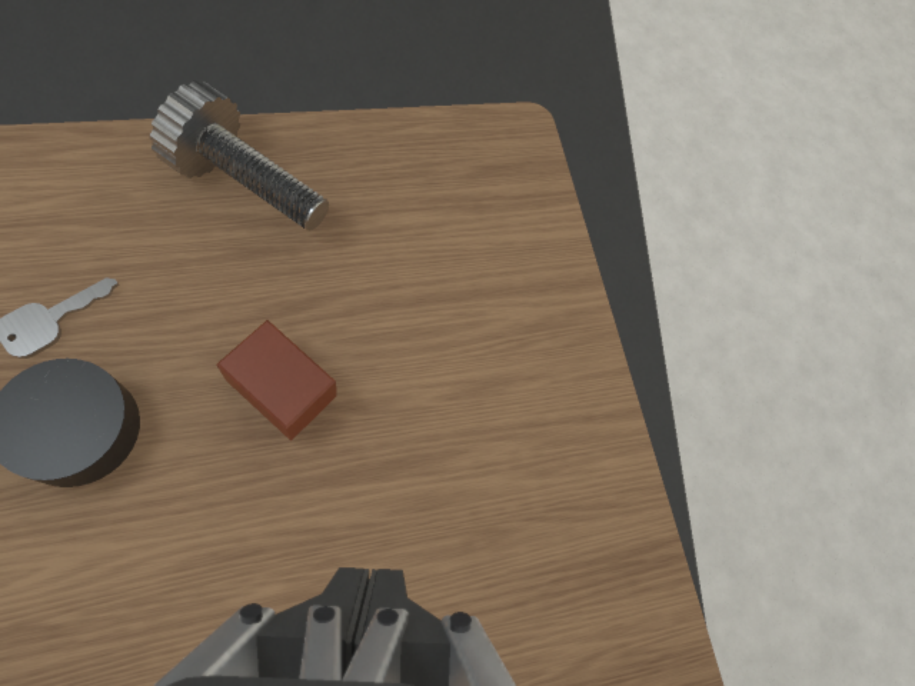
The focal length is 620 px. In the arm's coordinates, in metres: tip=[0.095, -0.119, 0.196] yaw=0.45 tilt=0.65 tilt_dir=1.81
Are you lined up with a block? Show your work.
Block: at (278, 379)
Spot straight below the gripper: (360, 583)
Gap right in the image ≈ -0.046 m
Gap up in the image ≈ 0.087 m
Image right, in the arm's axes = (cos(yaw), sin(yaw)) = (cos(0.45), sin(0.45)) = (0.900, 0.435)
Image up, in the arm's axes = (-sin(yaw), cos(yaw)) = (-0.435, 0.900)
Move = gap right · image right + gap up · image up = -0.046 · (0.900, 0.435) + 0.087 · (-0.435, 0.900) = (-0.079, 0.058) m
Goal = tip + move = (0.095, -0.119) + (-0.079, 0.058) = (0.016, -0.061) m
Length of the move = √((-0.079)² + 0.058²) = 0.098 m
Lined up (within 0.02 m)? 0.098 ≥ 0.02, so no
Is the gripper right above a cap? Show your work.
Cap: at (66, 423)
Spot straight below the gripper: (360, 583)
Gap right in the image ≈ -0.132 m
Gap up in the image ≈ 0.060 m
Image right, in the arm's axes = (cos(yaw), sin(yaw)) = (cos(0.45), sin(0.45)) = (0.900, 0.435)
Image up, in the arm's axes = (-sin(yaw), cos(yaw)) = (-0.435, 0.900)
Move = gap right · image right + gap up · image up = -0.132 · (0.900, 0.435) + 0.060 · (-0.435, 0.900) = (-0.145, -0.003) m
Goal = tip + move = (0.095, -0.119) + (-0.145, -0.003) = (-0.050, -0.122) m
Length of the move = √((-0.145)² + (-0.003)²) = 0.145 m
Lined up (within 0.02 m)? 0.145 ≥ 0.02, so no
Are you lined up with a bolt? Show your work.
Bolt: at (208, 137)
Spot straight below the gripper: (360, 583)
Gap right in the image ≈ -0.097 m
Gap up in the image ≈ 0.211 m
Image right, in the arm's axes = (cos(yaw), sin(yaw)) = (cos(0.45), sin(0.45)) = (0.900, 0.435)
Image up, in the arm's axes = (-sin(yaw), cos(yaw)) = (-0.435, 0.900)
Move = gap right · image right + gap up · image up = -0.097 · (0.900, 0.435) + 0.211 · (-0.435, 0.900) = (-0.179, 0.148) m
Goal = tip + move = (0.095, -0.119) + (-0.179, 0.148) = (-0.084, 0.029) m
Length of the move = √((-0.179)² + 0.148²) = 0.232 m
Lined up (within 0.02 m)? 0.232 ≥ 0.02, so no
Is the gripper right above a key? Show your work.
Key: at (45, 323)
Spot straight below the gripper: (360, 583)
Gap right in the image ≈ -0.162 m
Gap up in the image ≈ 0.113 m
Image right, in the arm's axes = (cos(yaw), sin(yaw)) = (cos(0.45), sin(0.45)) = (0.900, 0.435)
Image up, in the arm's axes = (-sin(yaw), cos(yaw)) = (-0.435, 0.900)
Move = gap right · image right + gap up · image up = -0.162 · (0.900, 0.435) + 0.113 · (-0.435, 0.900) = (-0.195, 0.031) m
Goal = tip + move = (0.095, -0.119) + (-0.195, 0.031) = (-0.100, -0.088) m
Length of the move = √((-0.195)² + 0.031²) = 0.197 m
Lined up (within 0.02 m)? 0.197 ≥ 0.02, so no
